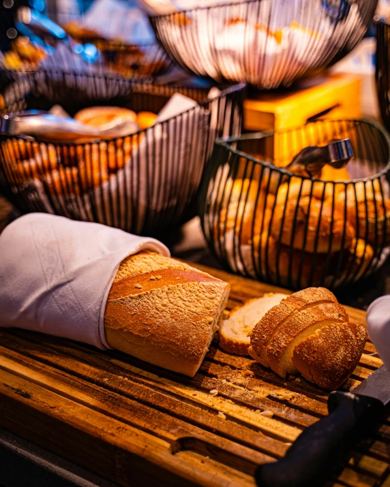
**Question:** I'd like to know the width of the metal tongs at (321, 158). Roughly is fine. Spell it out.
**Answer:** Forty-two millimetres.

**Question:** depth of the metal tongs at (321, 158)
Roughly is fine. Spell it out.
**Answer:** One thousand one hundred twelve millimetres.

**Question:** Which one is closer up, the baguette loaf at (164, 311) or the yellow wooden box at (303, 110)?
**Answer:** The baguette loaf.

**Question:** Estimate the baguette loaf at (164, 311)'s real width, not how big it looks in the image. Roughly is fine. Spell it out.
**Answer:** One hundred twenty-nine millimetres.

